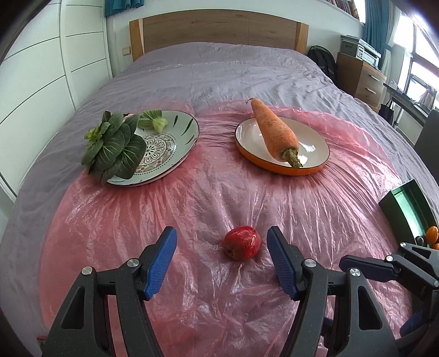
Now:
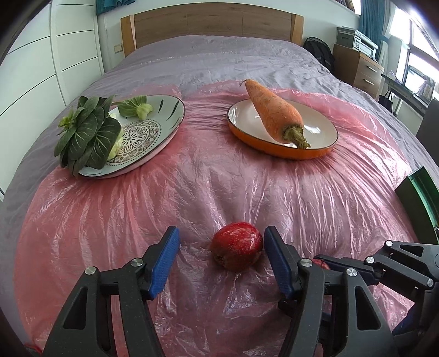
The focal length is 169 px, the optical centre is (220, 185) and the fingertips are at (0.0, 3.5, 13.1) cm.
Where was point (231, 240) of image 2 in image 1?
[238, 238]
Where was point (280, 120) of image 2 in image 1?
[279, 143]
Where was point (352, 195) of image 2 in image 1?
[335, 206]
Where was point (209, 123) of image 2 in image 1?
[219, 140]
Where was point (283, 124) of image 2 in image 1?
[281, 147]
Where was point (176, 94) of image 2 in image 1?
[189, 110]
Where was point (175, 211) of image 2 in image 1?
[195, 217]
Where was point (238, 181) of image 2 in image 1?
[244, 194]
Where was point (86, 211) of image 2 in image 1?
[117, 215]
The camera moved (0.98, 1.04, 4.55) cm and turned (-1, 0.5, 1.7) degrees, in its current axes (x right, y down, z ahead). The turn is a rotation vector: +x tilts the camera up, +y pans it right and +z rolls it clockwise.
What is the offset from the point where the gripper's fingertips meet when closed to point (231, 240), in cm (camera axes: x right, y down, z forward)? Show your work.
In image 1: (238, 238)
Lens distortion: small
Without the rotation = (238, 238) rotated by (1, -0.5, -1.7) degrees = (238, 234)
Shift in x = 238 - 231 = 7 px, too small to triangulate
Depth ≈ 10.2 cm
Right of the camera = (x - centre x) · depth / focal length = (231 - 220) · 10.2 / 169 = 0.7 cm
Down from the camera = (y - centre y) · depth / focal length = (240 - 185) · 10.2 / 169 = 3.3 cm
Offset = (right, down, depth) - fingertips = (0.7, 3.3, 10.2) - (0.0, 3.5, 13.1) = (0.7, -0.2, -2.9) cm
Between the fingers? maybe
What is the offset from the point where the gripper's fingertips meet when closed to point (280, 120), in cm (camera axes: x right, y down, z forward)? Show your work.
In image 1: (279, 143)
Lens distortion: too large to triangulate
Depth ≈ 17.8 cm
Right of the camera ≈ 7.1 cm
Down from the camera ≈ -7.6 cm
Offset = (right, down, depth) - fingertips = (7.1, -7.6, 17.8) - (0.0, 3.5, 13.1) = (7.1, -11.1, 4.7) cm
Between the fingers? no
